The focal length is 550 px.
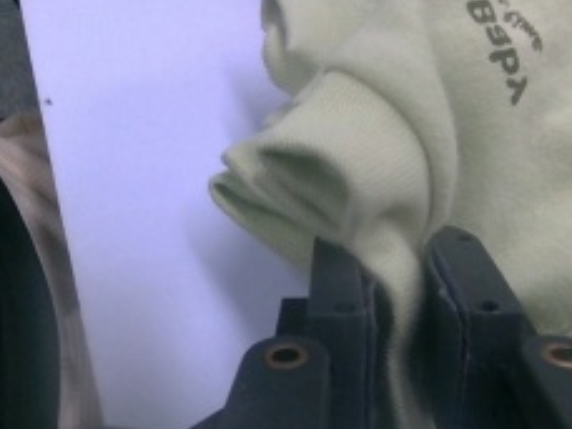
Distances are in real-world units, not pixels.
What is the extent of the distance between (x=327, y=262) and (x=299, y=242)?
1.4 cm

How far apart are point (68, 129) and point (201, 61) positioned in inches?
1.72

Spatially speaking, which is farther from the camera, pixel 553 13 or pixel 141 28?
pixel 141 28

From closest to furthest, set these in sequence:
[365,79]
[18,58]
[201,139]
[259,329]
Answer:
[365,79] < [259,329] < [201,139] < [18,58]

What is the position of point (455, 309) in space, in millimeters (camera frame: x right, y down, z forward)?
(24, 13, 74)

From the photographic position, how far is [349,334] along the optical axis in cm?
7.5

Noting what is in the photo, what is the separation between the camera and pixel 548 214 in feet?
0.304

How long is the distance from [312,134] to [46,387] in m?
0.156

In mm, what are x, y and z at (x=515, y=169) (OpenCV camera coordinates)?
(42, -8, 96)

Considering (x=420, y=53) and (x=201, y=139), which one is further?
(x=201, y=139)

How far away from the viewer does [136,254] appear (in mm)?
134

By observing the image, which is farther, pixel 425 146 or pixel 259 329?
pixel 259 329

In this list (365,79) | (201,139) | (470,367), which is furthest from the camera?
(201,139)

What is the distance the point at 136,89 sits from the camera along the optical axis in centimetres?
16.6

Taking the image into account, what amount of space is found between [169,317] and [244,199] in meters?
0.036

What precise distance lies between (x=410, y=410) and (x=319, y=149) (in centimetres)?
4.6

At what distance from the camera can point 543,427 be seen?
0.058 metres

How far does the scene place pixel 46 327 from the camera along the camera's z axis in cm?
20.9

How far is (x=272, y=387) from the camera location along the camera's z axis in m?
0.064

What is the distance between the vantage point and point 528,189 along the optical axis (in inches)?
3.74

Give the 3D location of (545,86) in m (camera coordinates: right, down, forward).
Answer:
(0.049, -0.024, 0.099)

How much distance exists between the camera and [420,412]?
0.089 metres
